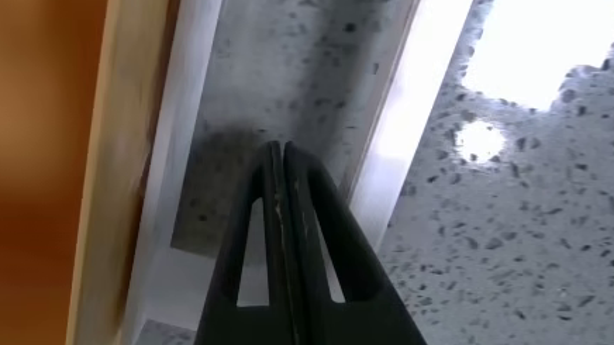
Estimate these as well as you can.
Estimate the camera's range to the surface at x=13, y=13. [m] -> 0.123 m
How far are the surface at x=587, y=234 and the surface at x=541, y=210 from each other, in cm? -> 1.7 cm
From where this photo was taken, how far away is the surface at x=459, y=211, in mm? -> 153 mm
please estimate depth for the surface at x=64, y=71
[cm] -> 12.9 cm
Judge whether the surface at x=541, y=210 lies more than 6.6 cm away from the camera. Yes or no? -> yes
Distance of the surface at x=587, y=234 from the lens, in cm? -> 15.6 cm
